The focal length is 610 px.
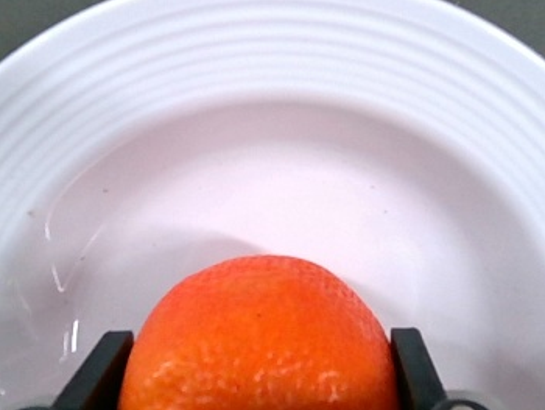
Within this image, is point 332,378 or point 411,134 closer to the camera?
point 332,378

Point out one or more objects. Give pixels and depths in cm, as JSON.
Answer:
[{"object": "orange", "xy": [260, 384], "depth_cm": 11.9}]

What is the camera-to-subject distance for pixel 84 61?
0.480 ft

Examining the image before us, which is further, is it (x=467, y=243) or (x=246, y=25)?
(x=467, y=243)

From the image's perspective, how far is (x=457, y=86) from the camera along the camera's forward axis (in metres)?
0.145

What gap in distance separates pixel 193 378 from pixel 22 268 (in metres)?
0.072

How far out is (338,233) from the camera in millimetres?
175

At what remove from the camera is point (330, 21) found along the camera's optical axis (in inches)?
5.62

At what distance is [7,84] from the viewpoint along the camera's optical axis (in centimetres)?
14.7

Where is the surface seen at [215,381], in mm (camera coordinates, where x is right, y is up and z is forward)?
(-11, -34, 120)

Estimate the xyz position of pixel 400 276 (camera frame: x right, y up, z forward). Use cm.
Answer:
(3.8, -2.1, 17.7)

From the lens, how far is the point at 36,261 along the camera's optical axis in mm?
169

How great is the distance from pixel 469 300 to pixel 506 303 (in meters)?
0.010

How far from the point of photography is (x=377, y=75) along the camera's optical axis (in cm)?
14.7

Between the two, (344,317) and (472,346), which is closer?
(344,317)

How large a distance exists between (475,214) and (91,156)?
0.338 ft

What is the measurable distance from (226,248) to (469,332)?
7.4 cm

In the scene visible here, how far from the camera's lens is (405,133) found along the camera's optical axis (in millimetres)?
154
